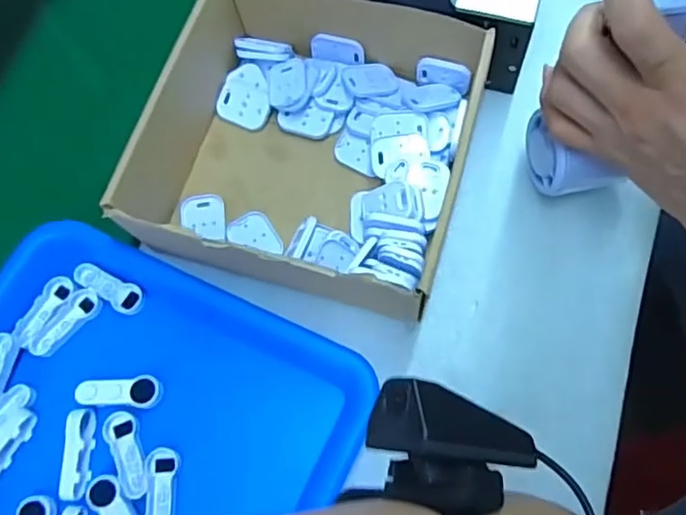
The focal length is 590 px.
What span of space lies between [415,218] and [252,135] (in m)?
0.14

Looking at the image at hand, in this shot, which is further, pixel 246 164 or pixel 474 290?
pixel 246 164

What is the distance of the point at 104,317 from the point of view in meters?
0.40

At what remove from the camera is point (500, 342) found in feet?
1.22

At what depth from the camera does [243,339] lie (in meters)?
0.38

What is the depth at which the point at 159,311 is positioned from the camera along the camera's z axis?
0.40 m

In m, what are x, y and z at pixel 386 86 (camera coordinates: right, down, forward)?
(0.032, -0.125, 0.428)

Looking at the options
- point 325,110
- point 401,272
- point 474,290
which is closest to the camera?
point 401,272

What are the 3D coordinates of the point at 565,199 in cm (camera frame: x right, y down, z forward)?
(15.5, -4.1, 40.0)

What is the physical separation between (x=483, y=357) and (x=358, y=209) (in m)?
0.13

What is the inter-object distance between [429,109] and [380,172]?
58mm

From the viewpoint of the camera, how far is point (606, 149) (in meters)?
0.32

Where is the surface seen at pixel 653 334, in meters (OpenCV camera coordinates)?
(0.381, 0.094, 0.697)

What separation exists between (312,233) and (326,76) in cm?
12.3

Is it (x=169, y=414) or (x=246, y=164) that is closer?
(x=169, y=414)

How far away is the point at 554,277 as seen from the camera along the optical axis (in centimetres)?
37.9

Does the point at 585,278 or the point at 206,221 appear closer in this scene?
the point at 585,278

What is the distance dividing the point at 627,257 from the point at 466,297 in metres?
0.11

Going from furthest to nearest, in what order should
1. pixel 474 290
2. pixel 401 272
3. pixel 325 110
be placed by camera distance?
pixel 325 110 → pixel 474 290 → pixel 401 272

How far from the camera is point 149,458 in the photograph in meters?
0.36

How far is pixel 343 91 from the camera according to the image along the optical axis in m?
0.43

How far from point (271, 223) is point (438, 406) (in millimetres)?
229

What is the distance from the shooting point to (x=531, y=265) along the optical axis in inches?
15.22
